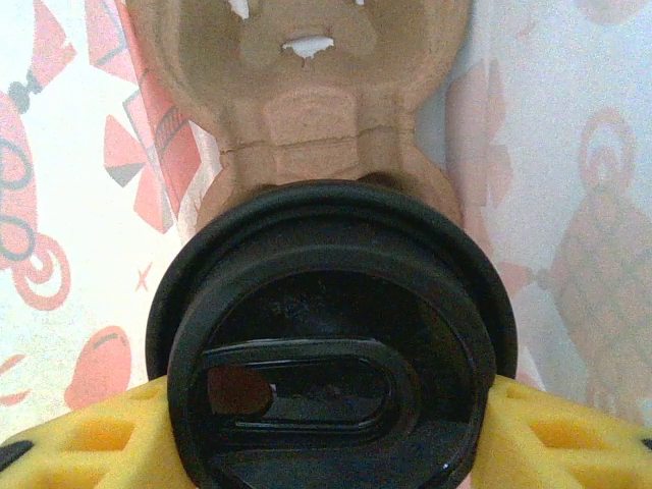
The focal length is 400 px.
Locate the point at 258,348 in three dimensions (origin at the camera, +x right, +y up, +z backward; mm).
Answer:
(-13, -19, -77)

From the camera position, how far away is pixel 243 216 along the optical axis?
0.274 ft

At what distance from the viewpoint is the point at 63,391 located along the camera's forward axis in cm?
8.9

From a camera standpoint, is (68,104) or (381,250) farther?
(68,104)

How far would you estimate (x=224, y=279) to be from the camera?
73mm

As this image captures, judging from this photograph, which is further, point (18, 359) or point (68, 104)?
point (68, 104)

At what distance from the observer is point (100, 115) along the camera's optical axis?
0.367 ft

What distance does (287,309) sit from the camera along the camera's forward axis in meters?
0.080

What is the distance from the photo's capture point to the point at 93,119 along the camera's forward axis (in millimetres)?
109

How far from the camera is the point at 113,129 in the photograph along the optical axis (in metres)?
0.118

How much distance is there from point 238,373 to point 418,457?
4.2cm

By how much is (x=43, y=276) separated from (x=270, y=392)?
5.6 centimetres

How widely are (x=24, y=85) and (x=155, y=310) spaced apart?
57mm

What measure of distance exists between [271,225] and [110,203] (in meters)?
0.060

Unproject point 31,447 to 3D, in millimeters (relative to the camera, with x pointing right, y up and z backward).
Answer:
(-46, -31, -61)

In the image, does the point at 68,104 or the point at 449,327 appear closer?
the point at 449,327

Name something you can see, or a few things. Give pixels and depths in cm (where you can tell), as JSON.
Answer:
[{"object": "takeout coffee", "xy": [326, 347], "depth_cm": 7.8}, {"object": "brown cardboard cup carrier", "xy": [307, 92]}]

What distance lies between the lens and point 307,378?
82mm
